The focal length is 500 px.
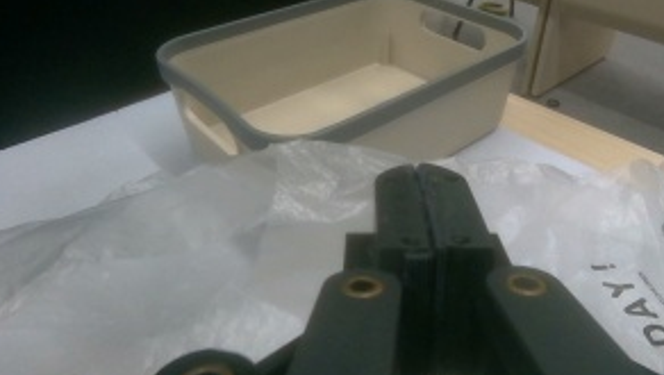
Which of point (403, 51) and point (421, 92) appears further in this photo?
point (403, 51)

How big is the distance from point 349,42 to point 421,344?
47.7 centimetres

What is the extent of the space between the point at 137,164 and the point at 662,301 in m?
0.40

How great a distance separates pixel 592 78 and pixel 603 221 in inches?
74.60

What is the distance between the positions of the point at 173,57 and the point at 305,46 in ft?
0.44

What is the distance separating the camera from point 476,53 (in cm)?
46.3

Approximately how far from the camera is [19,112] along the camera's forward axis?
26.67 inches

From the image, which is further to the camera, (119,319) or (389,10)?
(389,10)

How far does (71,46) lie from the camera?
689 millimetres

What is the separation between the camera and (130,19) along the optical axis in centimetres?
74.2

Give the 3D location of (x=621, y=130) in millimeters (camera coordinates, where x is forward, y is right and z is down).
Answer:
(1629, 1006, -197)

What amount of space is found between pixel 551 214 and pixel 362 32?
0.982 feet

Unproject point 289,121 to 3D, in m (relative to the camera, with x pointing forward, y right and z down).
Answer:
(0.469, -0.039, -0.062)

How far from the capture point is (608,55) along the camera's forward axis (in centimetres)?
205.1

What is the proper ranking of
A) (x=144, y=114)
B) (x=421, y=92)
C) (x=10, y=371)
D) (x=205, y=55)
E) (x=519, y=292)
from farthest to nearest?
(x=144, y=114), (x=205, y=55), (x=421, y=92), (x=10, y=371), (x=519, y=292)

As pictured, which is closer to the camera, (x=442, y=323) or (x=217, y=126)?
(x=442, y=323)

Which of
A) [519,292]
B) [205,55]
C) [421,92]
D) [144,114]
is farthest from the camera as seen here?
[144,114]

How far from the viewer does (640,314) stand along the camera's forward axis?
267 mm

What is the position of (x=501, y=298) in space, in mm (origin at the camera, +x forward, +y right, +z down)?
(66, 23, 15)

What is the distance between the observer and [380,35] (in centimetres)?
53.8

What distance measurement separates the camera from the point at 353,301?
0.223 feet

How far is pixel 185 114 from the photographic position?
0.40m

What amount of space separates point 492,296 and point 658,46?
8.574 ft
